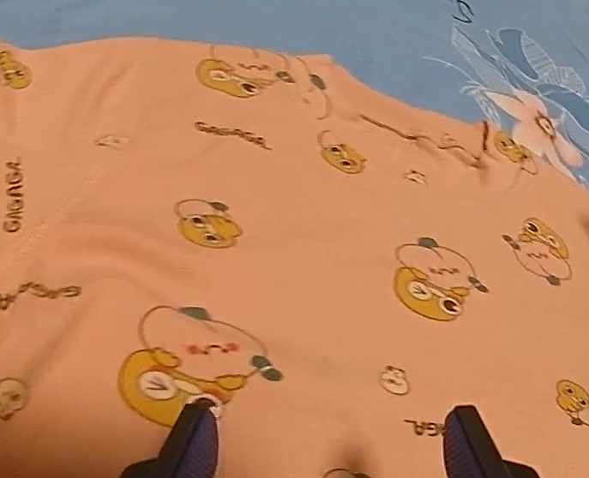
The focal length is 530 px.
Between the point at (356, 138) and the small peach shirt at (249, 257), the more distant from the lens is the point at (356, 138).
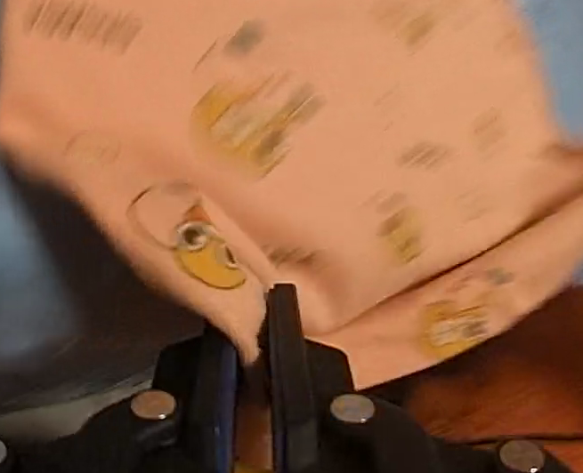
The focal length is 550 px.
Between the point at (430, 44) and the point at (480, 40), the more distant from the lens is the point at (480, 40).
